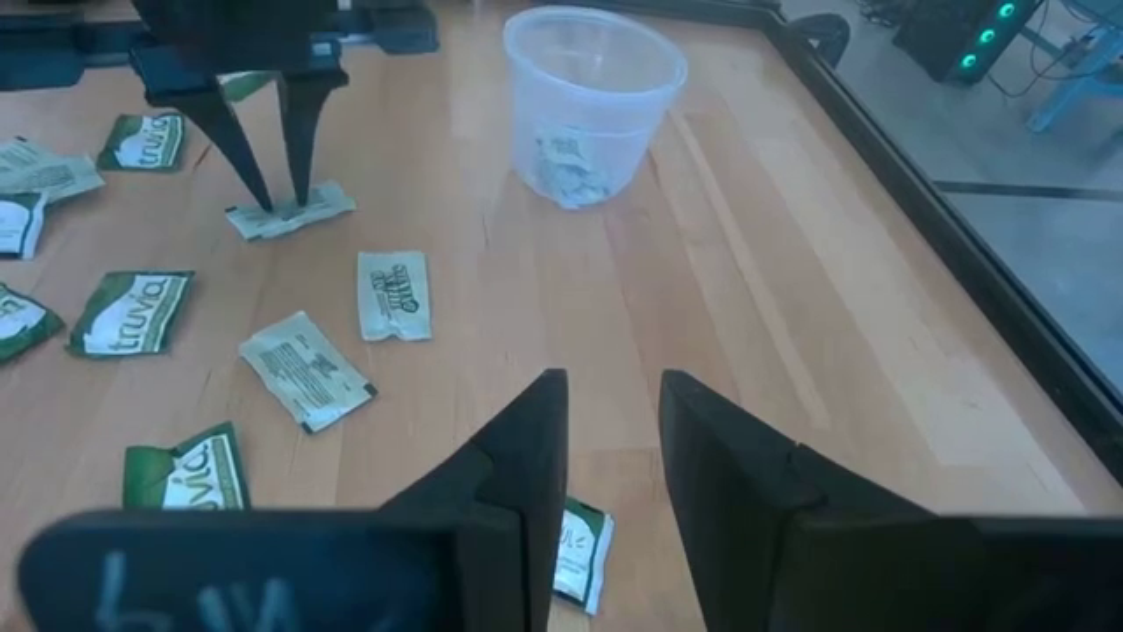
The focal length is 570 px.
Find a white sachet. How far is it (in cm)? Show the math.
Location: (288, 215)
Endpoints: (236, 227), (346, 197)
Size in the image = √((346 - 236)² + (227 - 197)²) = 114 px
Physical size ≈ 6.0 cm
Depth = focal length × physical size / size in the image = 570 × 6.0 / 114 = 30.0 cm
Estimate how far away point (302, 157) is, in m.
0.302
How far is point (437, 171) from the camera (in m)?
0.364
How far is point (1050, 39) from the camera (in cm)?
267.9
